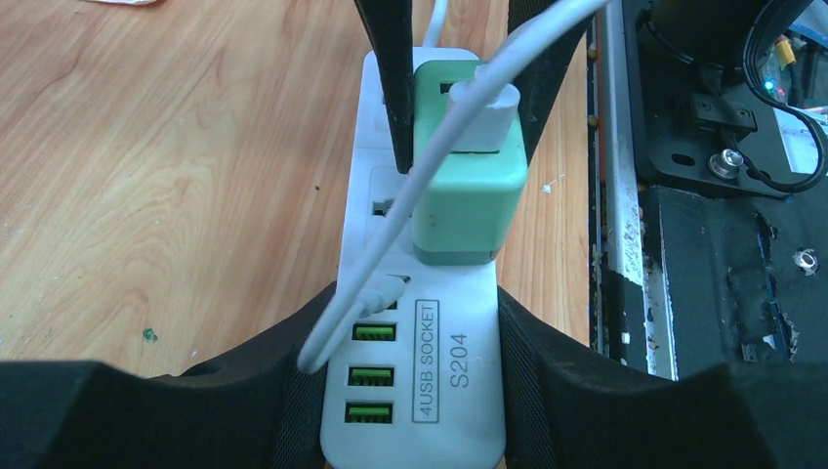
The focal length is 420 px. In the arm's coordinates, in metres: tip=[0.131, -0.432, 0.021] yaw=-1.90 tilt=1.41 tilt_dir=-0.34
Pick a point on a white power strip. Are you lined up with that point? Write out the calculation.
White power strip: pixel (433, 417)
Where the gripper would land, going straight down: (419, 291)
Error right in the image ~ 0.003 m
Error up in the image ~ -0.044 m
Image right, in the arm's axes = (cos(yaw), sin(yaw)) = (cos(-1.90), sin(-1.90)) = (-0.323, -0.946)
Image up, in the arm's axes = (-sin(yaw), cos(yaw)) = (0.946, -0.323)
Move = error right * image right + error up * image up = 0.003 * (-0.323, -0.946) + (-0.044) * (0.946, -0.323) = (-0.043, 0.011) m
New position = tip + move = (0.131, -0.432) + (-0.043, 0.011) = (0.088, -0.421) m
Length of the move = sqrt((-0.043)**2 + 0.011**2) = 0.044 m
Lined up (within 0.02 m)? 0.044 >= 0.02, so no
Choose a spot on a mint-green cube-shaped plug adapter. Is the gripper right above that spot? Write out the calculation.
Mint-green cube-shaped plug adapter: pixel (464, 212)
Where the gripper would land, going straight down: (419, 291)
Error right in the image ~ 0.007 m
Error up in the image ~ -0.003 m
Image right, in the arm's axes = (cos(yaw), sin(yaw)) = (cos(-1.90), sin(-1.90)) = (-0.323, -0.946)
Image up, in the arm's axes = (-sin(yaw), cos(yaw)) = (0.946, -0.323)
Move = error right * image right + error up * image up = 0.007 * (-0.323, -0.946) + (-0.003) * (0.946, -0.323) = (-0.005, -0.006) m
New position = tip + move = (0.131, -0.432) + (-0.005, -0.006) = (0.126, -0.438) m
Length of the move = sqrt((-0.005)**2 + (-0.006)**2) = 0.008 m
Lined up (within 0.02 m)? 0.008 < 0.02, so yes
